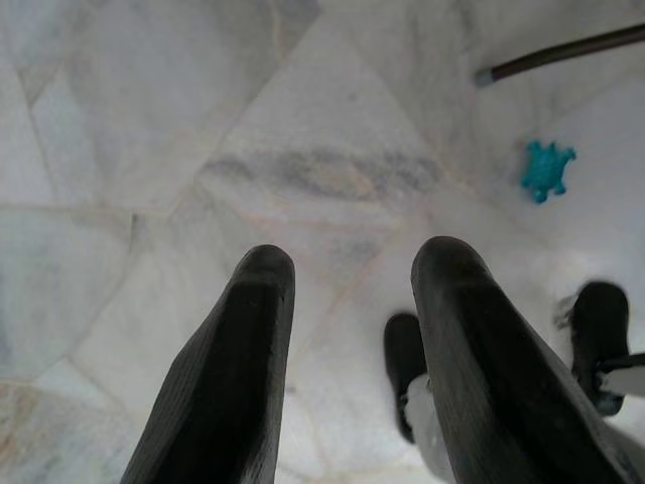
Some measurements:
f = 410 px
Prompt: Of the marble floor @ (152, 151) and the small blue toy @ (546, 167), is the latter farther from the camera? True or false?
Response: false

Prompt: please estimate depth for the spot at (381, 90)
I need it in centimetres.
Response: 64.5 centimetres

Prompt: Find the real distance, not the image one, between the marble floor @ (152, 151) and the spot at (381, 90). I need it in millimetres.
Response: 392 millimetres

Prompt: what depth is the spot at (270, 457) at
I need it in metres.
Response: 0.066 metres

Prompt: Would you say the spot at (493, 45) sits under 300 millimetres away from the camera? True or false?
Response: false

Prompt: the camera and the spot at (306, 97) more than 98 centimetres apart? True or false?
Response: false

